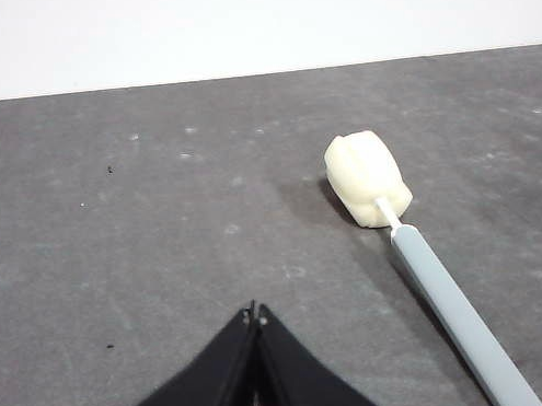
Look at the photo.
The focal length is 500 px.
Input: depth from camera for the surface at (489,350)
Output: 26.1 centimeters.
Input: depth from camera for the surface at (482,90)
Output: 67.5 centimeters.
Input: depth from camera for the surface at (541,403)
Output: 23.9 centimeters.
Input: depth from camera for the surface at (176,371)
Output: 27.0 centimeters.
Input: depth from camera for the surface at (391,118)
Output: 60.0 centimeters.
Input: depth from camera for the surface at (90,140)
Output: 55.4 centimeters.
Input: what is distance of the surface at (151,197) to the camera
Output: 44.2 centimeters.
